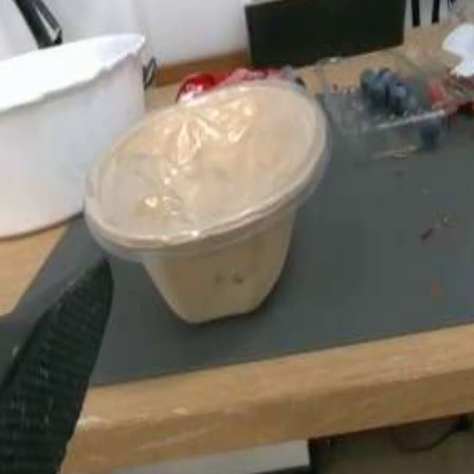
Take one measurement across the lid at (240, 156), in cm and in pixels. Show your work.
Actual span ≈ 14.3 cm
Opposite edges: (86, 218), (326, 122)
Span in the image = √((326 - 86)² + (218 - 122)²) = 258 px
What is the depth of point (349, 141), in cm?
43.4
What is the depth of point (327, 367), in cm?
24.8
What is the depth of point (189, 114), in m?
0.397
